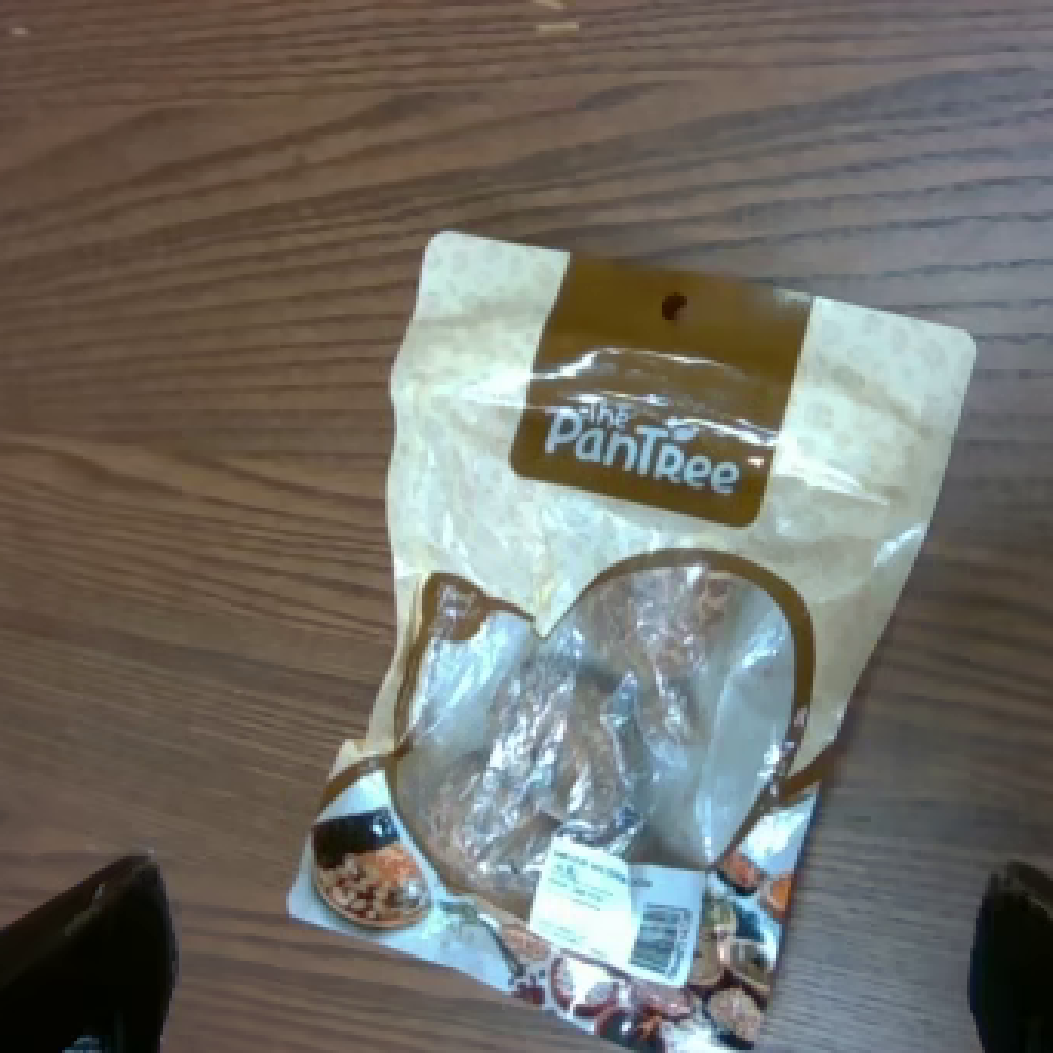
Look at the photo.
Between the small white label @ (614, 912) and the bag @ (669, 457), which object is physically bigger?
the bag
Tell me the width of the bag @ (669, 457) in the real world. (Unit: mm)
about 139 mm
